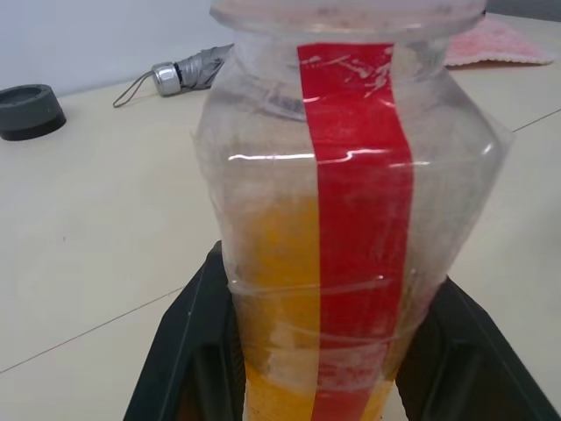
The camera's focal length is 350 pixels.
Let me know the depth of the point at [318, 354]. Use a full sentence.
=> From the lens, the point at [318, 354] is about 62mm away.
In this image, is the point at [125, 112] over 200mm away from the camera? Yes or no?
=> Yes
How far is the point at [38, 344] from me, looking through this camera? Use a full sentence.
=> The depth of the point at [38, 344] is 163mm.
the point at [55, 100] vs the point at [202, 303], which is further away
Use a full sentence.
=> When the point at [55, 100] and the point at [202, 303] are compared by camera distance, the farther is the point at [55, 100].
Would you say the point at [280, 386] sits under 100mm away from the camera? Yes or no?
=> Yes
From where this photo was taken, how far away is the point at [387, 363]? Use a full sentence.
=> The distance from the camera to the point at [387, 363] is 65mm.
